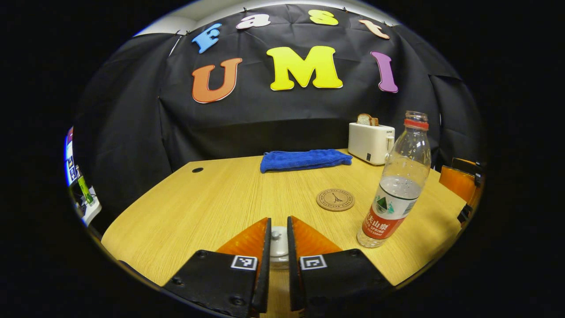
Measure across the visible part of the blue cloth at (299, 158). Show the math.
Actual size: about 33.9 cm
Endpoints: (260, 162), (348, 155)
Size in pixels = sqrt((348 - 260)^2 + (162 - 155)^2) = 88 px
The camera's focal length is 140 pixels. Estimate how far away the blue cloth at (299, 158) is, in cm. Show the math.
Depth = focal length * actual size / size in pixels = 140 * 33.9 / 88 = 53.9 cm
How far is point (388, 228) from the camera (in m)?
0.117
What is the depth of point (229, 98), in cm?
58.6
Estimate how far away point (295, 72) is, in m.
0.523
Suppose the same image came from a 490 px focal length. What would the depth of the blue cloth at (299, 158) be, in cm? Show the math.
Depth = focal length * actual size / size in pixels = 490 * 33.9 / 88 = 188.8 cm
